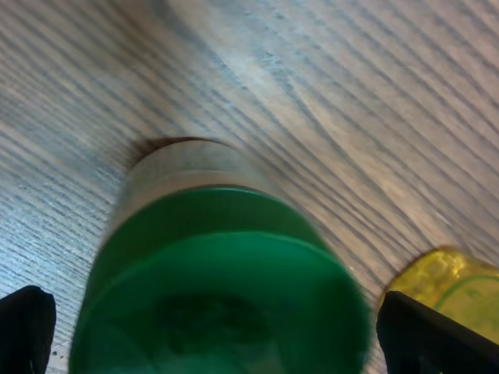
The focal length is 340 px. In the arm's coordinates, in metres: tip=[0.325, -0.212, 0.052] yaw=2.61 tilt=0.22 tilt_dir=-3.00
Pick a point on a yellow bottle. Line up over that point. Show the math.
Yellow bottle: at (479, 295)
Where the gripper would land: (186, 221)
Gap right in the picture ≈ 0.123 m
Gap up in the picture ≈ -0.026 m
Picture right, in the arm's axes = (cos(yaw), sin(yaw)) = (cos(2.61), sin(2.61)) = (-0.862, 0.507)
Picture up, in the arm's axes = (-sin(yaw), cos(yaw)) = (-0.507, -0.862)
Move = gap right × picture right + gap up × picture up = 0.123 × (-0.862, 0.507) + (-0.026) × (-0.507, -0.862) = (-0.093, 0.085) m
Target = tip + move = (0.325, -0.212) + (-0.093, 0.085) = (0.232, -0.127) m
Length of the move = √((-0.093)² + 0.085²) = 0.126 m
Already lined up (within 0.02 m)? 0.126 ≥ 0.02, so no
